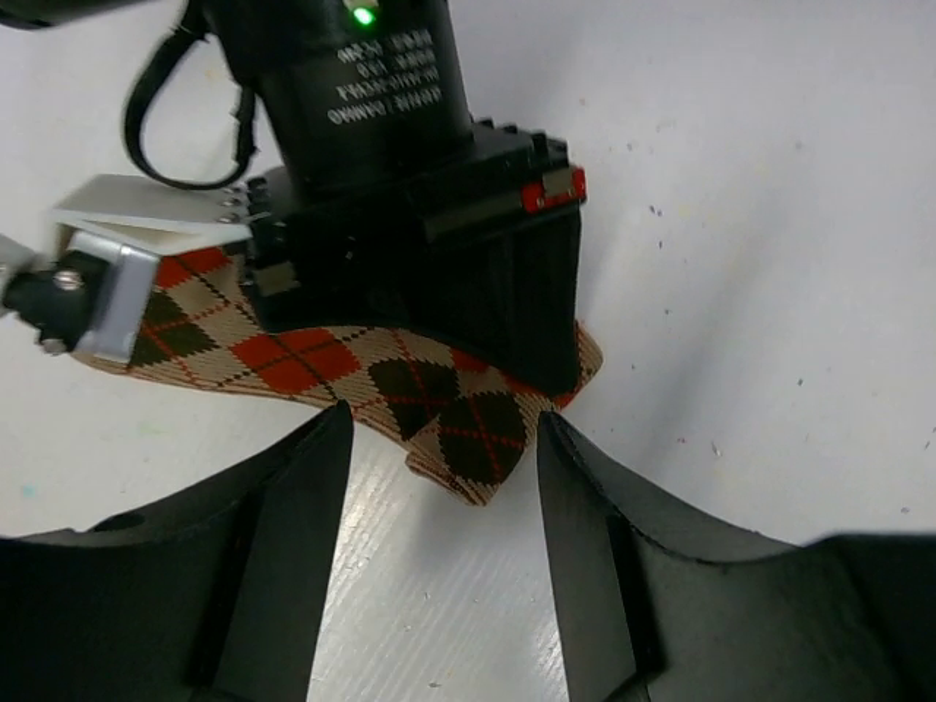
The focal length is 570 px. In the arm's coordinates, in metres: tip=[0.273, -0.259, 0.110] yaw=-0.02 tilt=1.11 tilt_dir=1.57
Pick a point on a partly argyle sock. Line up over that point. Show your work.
Partly argyle sock: at (462, 417)
Going straight down, the gripper lands at: (457, 444)
Gap right in the image: about 0.002 m
Gap up in the image: about 0.011 m
Image right, in the arm's axes = (cos(yaw), sin(yaw)) = (cos(-0.02), sin(-0.02)) = (1.000, -0.020)
Image up, in the arm's axes = (-sin(yaw), cos(yaw)) = (0.020, 1.000)
Move = gap right * image right + gap up * image up = 0.002 * (1.000, -0.020) + 0.011 * (0.020, 1.000) = (0.002, 0.011) m
New position = tip + move = (0.273, -0.259) + (0.002, 0.011) = (0.275, -0.248) m
Distance to move = sqrt(0.002^2 + 0.011^2) = 0.011 m
Already lined up (within 0.02 m)? 0.011 < 0.02, so yes
